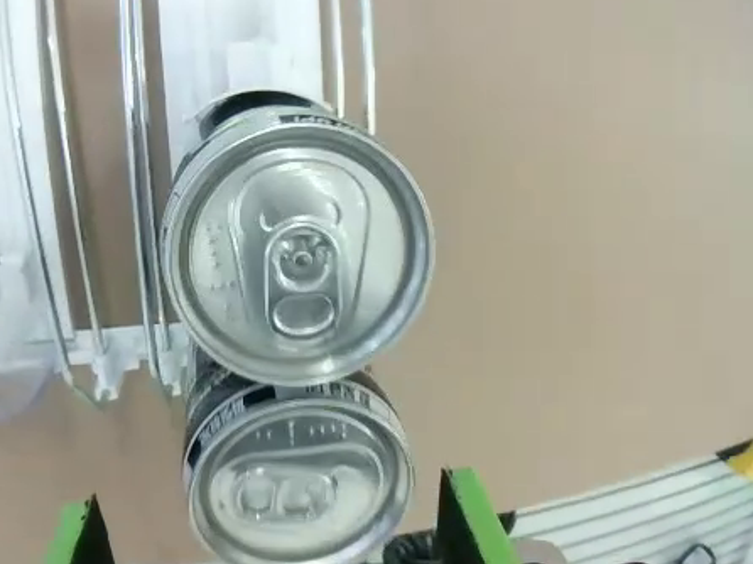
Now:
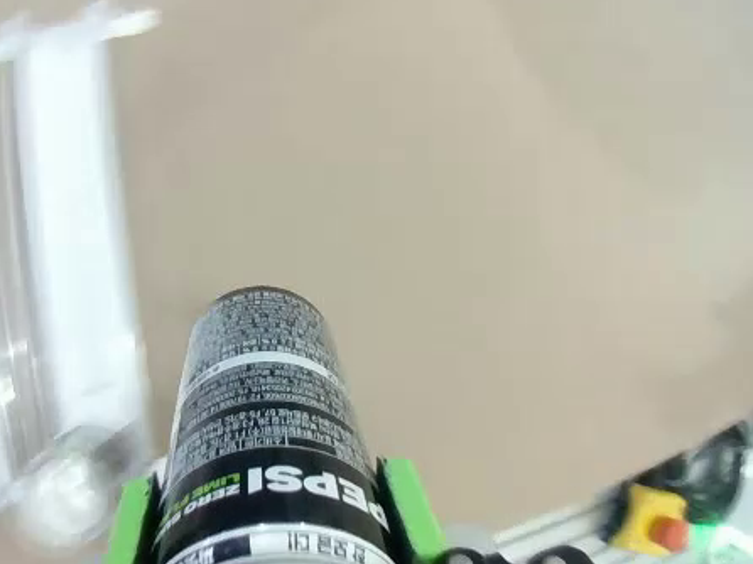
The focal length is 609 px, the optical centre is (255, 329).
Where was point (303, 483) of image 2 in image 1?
moved
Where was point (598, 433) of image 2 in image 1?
out of view
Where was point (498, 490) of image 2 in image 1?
[707, 415]
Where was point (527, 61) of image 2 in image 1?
out of view
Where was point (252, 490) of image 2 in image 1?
moved
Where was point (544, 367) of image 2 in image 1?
out of view
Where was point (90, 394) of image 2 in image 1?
hidden
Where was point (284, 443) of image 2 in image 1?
moved
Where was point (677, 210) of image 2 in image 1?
out of view
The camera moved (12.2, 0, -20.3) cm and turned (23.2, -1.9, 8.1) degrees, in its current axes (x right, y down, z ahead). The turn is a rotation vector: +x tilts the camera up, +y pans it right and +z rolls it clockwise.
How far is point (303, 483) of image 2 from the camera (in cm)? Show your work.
Match in image 1: it moved, so can't triangulate
Depth ≈ 12.0 cm
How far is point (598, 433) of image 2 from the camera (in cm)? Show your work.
Match in image 1: out of view, so can't triangulate
Depth ≈ 49.3 cm
